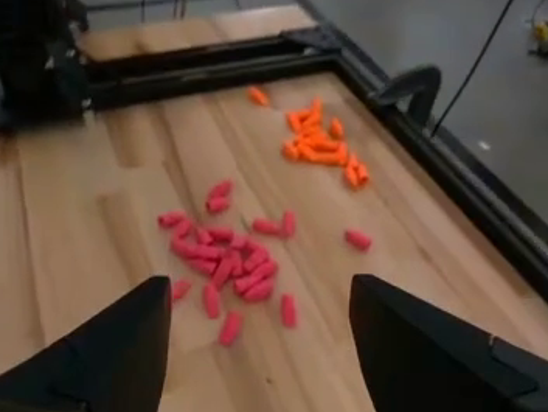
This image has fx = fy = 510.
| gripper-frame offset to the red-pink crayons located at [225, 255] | 3 millimetres left, 127 millimetres down, 280 millimetres forward |
